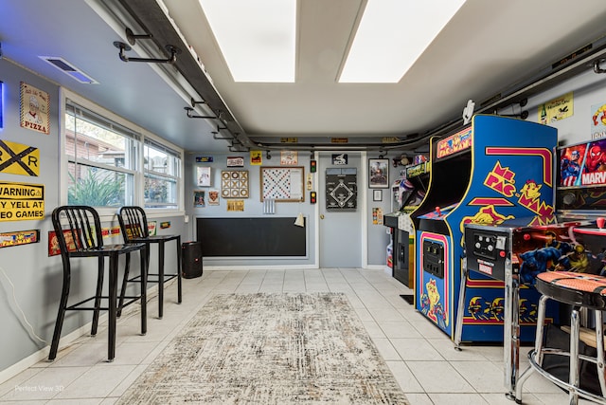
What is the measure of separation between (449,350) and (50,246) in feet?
11.3

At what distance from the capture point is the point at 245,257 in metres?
5.08

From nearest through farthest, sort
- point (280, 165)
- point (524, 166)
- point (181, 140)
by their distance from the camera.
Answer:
point (524, 166)
point (181, 140)
point (280, 165)

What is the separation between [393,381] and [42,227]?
9.63ft

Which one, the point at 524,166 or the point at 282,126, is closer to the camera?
the point at 524,166

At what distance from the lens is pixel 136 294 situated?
3318 millimetres

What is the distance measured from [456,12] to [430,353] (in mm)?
2540

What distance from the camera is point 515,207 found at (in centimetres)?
225

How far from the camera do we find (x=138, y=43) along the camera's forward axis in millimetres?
1734

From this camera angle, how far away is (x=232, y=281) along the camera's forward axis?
14.2 feet

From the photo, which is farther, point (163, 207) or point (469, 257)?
point (163, 207)

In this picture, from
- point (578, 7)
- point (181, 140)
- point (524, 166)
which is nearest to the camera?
point (578, 7)

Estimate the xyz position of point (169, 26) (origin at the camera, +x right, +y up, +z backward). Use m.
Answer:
(-0.78, 1.03, -1.56)

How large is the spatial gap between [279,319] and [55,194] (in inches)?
92.3

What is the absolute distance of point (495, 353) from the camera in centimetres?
219

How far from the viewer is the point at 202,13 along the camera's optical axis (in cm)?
177

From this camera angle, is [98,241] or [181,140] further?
[181,140]

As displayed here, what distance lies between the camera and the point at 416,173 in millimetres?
3889

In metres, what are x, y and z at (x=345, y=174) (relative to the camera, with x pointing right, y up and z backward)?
(0.81, 0.53, -5.12)

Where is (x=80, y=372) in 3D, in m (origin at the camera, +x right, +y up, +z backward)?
(-1.63, -1.24, -1.95)

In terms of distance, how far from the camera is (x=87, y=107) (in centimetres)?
263

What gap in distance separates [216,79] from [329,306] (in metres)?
2.81

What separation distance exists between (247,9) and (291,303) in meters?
2.94
